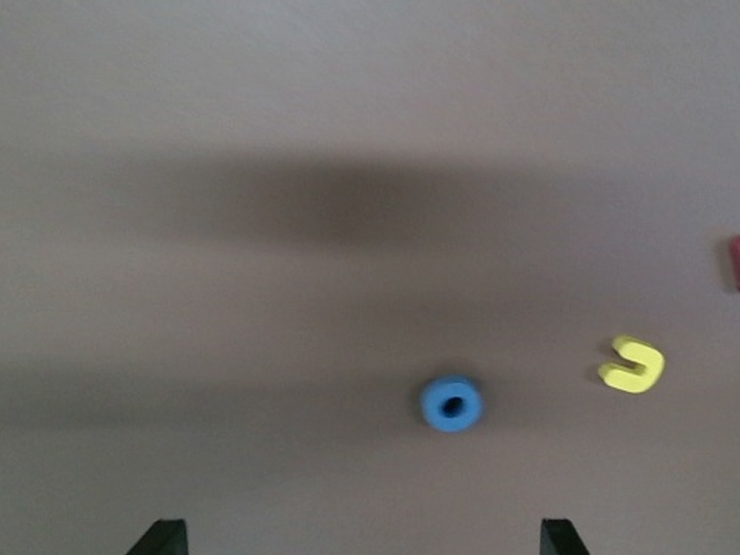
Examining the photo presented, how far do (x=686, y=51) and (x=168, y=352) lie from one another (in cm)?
23.4

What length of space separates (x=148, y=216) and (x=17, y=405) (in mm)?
98

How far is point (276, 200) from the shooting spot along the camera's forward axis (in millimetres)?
227

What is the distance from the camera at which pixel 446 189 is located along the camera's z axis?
0.760ft

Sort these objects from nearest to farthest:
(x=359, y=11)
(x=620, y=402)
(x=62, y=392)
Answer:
(x=359, y=11) → (x=62, y=392) → (x=620, y=402)

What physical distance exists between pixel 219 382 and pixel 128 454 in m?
0.053

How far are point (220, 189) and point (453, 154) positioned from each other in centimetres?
8.8

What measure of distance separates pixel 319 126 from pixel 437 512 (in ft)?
0.618

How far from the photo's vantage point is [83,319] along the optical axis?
0.774ft

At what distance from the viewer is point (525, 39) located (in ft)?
0.709

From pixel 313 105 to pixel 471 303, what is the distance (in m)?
0.101

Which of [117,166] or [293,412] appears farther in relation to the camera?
[293,412]

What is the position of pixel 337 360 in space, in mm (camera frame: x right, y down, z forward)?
(-13, 35, 252)

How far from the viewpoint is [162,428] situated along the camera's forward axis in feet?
0.836

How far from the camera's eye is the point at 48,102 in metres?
0.210

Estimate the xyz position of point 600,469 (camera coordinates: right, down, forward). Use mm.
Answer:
(115, 95, 285)

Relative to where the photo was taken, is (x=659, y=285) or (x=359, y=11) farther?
(x=659, y=285)

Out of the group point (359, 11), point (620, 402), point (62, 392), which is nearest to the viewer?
point (359, 11)

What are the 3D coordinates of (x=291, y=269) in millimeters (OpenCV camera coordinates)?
(-30, -3, 237)

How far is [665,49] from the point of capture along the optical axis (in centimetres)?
22.2

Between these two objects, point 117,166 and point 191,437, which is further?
point 191,437

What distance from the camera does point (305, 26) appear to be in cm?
20.9

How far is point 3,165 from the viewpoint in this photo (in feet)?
0.706
